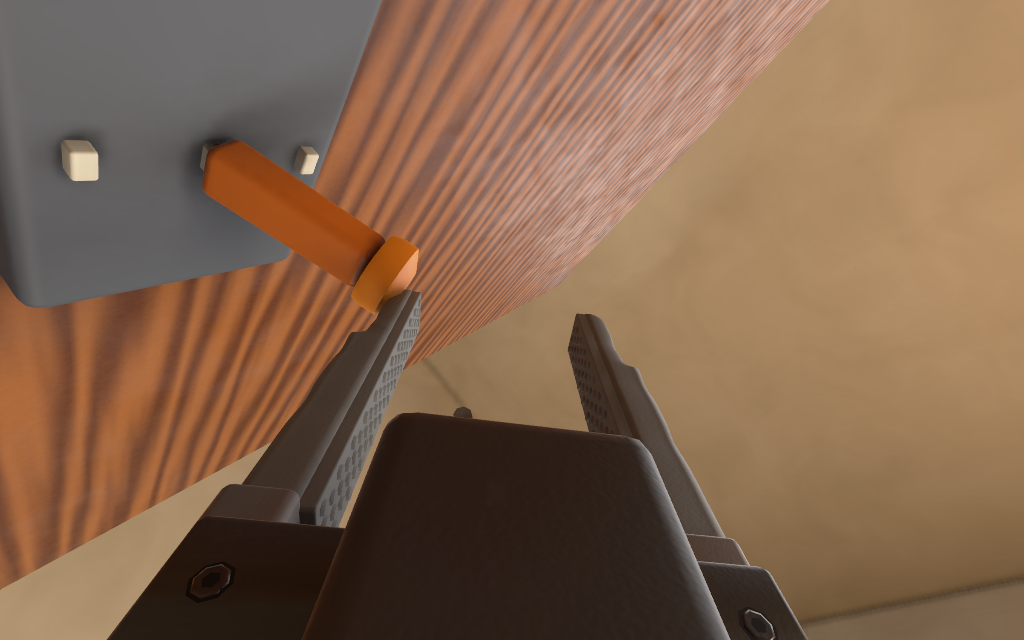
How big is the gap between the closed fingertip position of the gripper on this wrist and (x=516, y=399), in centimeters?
285.3

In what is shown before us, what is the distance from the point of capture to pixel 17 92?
0.103 metres

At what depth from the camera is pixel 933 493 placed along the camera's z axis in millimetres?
1878

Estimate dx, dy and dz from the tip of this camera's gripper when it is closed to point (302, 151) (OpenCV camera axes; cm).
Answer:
(-7.8, -6.8, 0.3)

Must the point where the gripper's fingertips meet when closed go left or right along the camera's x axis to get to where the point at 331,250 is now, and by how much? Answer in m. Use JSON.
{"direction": "left", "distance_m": 0.057}

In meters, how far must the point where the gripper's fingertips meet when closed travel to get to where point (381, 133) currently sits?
0.136

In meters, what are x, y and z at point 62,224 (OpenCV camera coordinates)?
(-0.139, -0.030, 0.133)

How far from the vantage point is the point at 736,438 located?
225.5 centimetres

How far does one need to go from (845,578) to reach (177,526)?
3.221 m

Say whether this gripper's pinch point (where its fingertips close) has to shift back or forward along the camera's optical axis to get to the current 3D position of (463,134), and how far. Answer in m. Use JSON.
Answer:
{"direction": "forward", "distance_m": 0.118}

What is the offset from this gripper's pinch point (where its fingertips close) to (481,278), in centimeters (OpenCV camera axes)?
(-3.6, -5.7, 41.7)

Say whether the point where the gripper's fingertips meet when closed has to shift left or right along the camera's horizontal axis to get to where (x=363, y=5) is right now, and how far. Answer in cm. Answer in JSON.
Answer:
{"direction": "left", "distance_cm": 4.4}

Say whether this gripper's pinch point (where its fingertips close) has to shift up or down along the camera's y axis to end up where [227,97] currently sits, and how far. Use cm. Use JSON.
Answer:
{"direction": "up", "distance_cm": 7.2}

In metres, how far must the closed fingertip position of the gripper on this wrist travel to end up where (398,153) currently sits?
0.145

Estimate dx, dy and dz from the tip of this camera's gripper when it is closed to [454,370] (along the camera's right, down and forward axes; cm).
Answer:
(-42.2, 37.5, 303.1)

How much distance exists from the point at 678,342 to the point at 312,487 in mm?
2370

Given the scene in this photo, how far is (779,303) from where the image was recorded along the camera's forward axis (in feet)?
6.450

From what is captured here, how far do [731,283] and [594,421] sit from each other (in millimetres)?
2187

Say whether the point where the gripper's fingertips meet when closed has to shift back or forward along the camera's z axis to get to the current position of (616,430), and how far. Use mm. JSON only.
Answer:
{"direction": "back", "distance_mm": 63}

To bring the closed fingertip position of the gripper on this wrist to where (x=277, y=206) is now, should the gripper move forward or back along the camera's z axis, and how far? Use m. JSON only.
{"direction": "back", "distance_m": 0.025}
